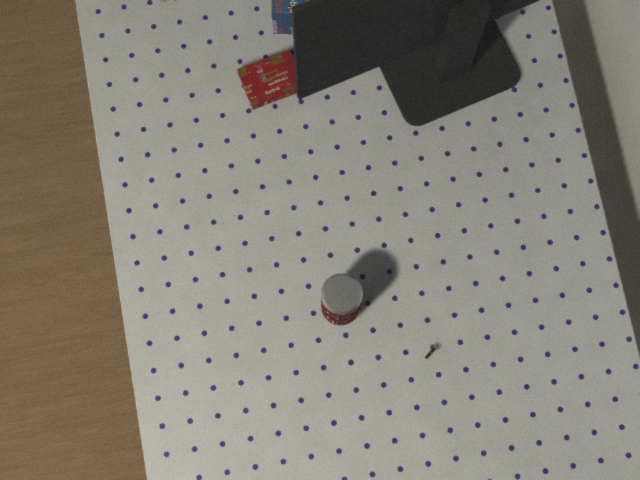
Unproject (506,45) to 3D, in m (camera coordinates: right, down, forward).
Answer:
(0.325, -0.338, 2.042)

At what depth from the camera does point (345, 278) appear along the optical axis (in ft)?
6.032

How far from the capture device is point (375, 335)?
1.942 m

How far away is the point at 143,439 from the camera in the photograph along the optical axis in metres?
1.905

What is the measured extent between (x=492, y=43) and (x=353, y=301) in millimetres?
546

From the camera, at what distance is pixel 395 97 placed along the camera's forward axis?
202.2 centimetres

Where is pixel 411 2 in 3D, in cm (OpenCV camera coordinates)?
(13.2, -34.1, 168.7)

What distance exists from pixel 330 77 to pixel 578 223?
0.498 m

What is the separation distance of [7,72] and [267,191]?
984 mm

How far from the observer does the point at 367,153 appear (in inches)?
79.13

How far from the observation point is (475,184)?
6.554 feet

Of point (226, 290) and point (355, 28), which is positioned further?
point (226, 290)

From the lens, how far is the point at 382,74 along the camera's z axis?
2.041m

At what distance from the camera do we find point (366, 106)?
2028 millimetres

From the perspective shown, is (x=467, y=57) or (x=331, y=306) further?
(x=467, y=57)

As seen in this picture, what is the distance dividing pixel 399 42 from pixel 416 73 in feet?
0.692

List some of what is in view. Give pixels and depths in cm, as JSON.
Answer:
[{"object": "monitor", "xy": [398, 32], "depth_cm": 178.1}]

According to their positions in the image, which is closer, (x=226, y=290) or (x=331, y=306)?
(x=331, y=306)
